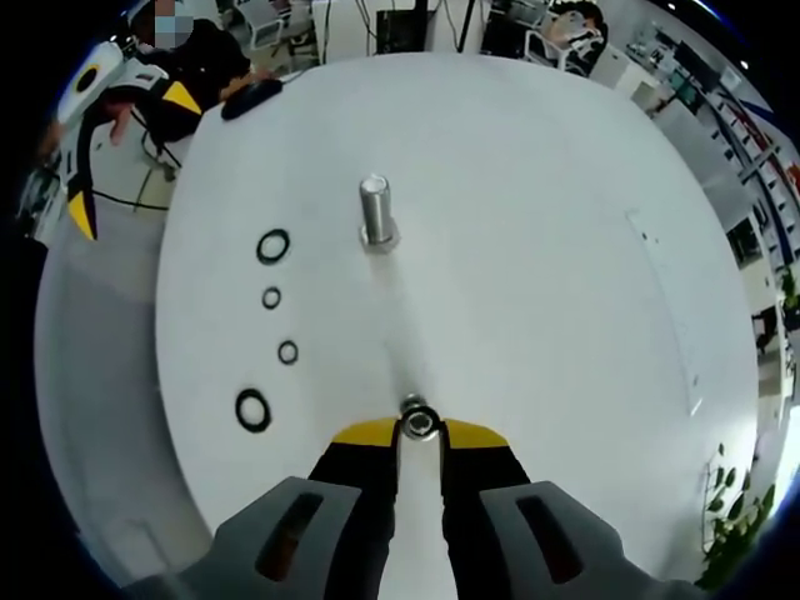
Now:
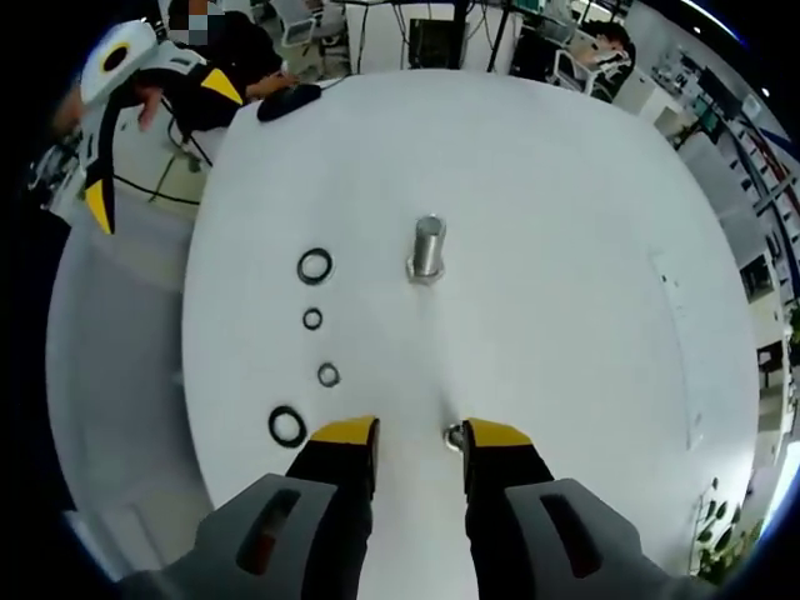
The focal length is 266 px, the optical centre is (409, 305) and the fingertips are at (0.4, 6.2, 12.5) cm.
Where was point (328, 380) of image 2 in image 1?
[288, 357]
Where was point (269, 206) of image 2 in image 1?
[231, 197]
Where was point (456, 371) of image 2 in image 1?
[416, 339]
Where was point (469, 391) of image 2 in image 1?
[432, 360]
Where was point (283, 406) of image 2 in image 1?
[247, 389]
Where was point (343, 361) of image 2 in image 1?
[302, 337]
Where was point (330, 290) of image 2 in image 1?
[288, 268]
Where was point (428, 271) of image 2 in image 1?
[381, 237]
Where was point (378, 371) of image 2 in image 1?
[336, 345]
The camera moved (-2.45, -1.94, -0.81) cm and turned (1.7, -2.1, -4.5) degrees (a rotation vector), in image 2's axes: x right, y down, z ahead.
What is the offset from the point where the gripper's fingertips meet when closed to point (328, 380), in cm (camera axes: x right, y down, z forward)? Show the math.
Same point in image 1: (288, 357)
Lens distortion: too large to triangulate
Depth ≈ 19.1 cm
Right of the camera ≈ -6.2 cm
Down from the camera ≈ 5.7 cm
Offset = (right, down, depth) - fingertips = (-6.2, 5.7, 19.1) - (0.4, 6.2, 12.5) = (-6.6, -0.5, 6.6) cm
Between the fingers? no
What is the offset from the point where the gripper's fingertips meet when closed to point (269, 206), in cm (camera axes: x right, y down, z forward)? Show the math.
Same point in image 1: (231, 197)
Lens distortion: too large to triangulate
Depth ≈ 23.8 cm
Right of the camera ≈ -14.8 cm
Down from the camera ≈ -10.4 cm
Offset = (right, down, depth) - fingertips = (-14.8, -10.4, 23.8) - (0.4, 6.2, 12.5) = (-15.2, -16.6, 11.3) cm
Between the fingers? no
